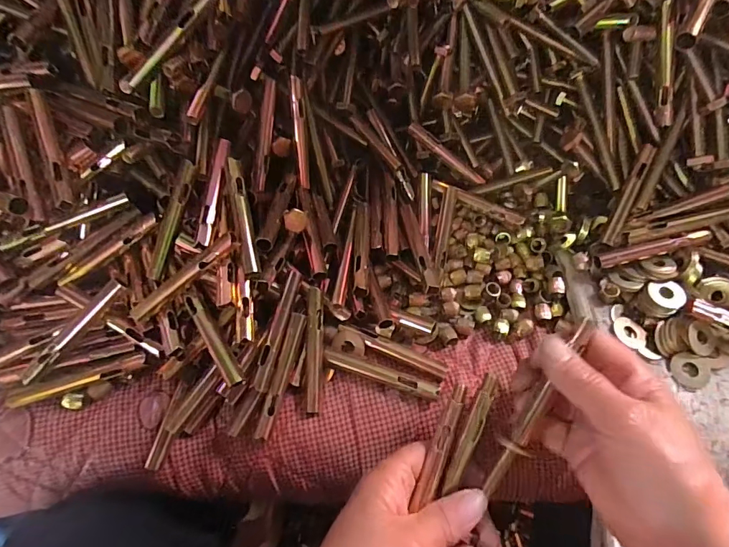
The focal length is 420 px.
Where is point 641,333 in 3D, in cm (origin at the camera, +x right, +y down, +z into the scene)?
(19.9, 4.3, 28.7)

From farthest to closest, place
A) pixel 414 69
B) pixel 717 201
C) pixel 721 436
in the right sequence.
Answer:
pixel 414 69
pixel 717 201
pixel 721 436

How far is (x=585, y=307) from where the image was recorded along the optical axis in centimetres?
29.7

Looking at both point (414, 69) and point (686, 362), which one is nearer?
point (686, 362)

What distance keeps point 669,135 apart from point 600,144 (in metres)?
0.05

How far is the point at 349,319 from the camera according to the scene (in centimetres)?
30.7

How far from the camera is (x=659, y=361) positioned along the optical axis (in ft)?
0.91

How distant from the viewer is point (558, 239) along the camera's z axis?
1.096 ft

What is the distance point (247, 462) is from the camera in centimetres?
28.3

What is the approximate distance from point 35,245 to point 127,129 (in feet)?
0.34

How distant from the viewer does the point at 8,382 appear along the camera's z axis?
11.22 inches

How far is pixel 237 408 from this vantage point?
0.29 meters

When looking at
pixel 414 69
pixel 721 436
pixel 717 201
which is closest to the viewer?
pixel 721 436

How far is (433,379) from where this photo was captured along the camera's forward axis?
0.29 metres

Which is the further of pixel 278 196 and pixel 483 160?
pixel 483 160

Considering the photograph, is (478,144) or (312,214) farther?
(478,144)

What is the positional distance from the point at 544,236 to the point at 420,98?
160mm

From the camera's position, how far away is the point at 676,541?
0.18 m

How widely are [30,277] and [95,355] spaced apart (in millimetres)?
72

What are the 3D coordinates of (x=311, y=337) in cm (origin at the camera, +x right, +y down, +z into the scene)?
(-3.5, 4.4, 29.0)

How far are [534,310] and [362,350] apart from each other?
13.8cm

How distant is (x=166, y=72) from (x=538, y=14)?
0.916ft

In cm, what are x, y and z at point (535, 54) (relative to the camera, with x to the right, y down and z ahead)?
(14.3, -18.1, 33.8)
